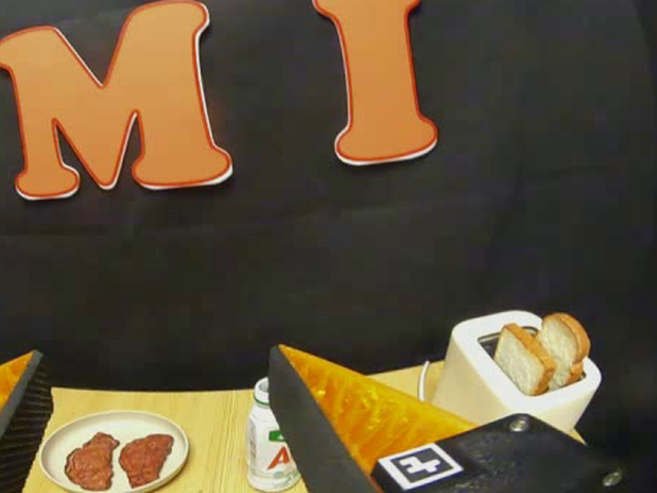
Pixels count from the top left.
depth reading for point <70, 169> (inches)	24
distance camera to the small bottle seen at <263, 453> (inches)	18
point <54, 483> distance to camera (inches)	18
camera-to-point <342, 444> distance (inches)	4
